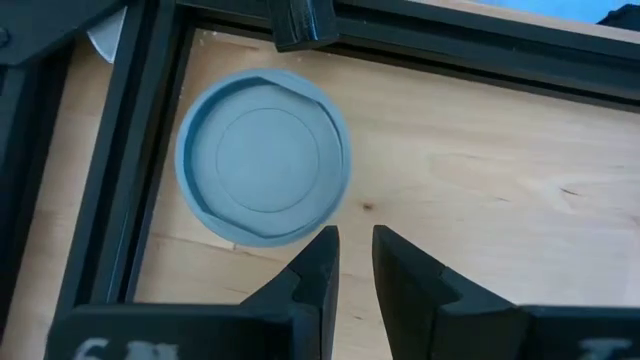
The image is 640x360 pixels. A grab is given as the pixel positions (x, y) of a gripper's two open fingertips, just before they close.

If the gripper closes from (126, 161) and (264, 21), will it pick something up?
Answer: No

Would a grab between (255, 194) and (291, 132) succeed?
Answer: No

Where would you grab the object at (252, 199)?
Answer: [[221, 247], [325, 82]]

